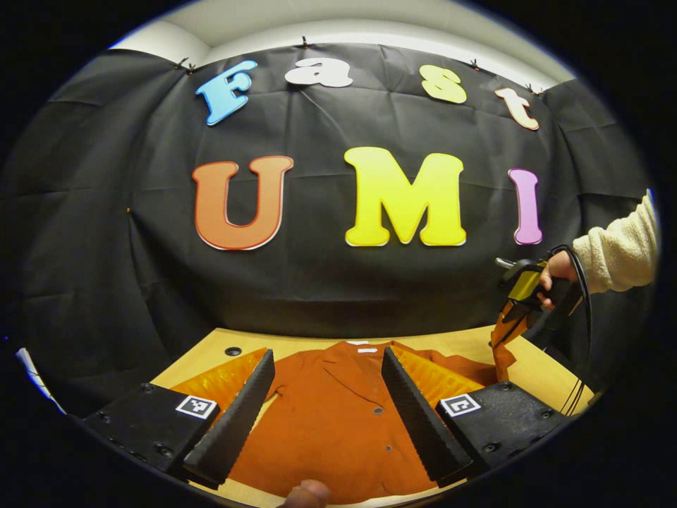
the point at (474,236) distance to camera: 0.585 metres
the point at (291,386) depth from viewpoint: 0.428 metres
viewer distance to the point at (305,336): 0.708 metres
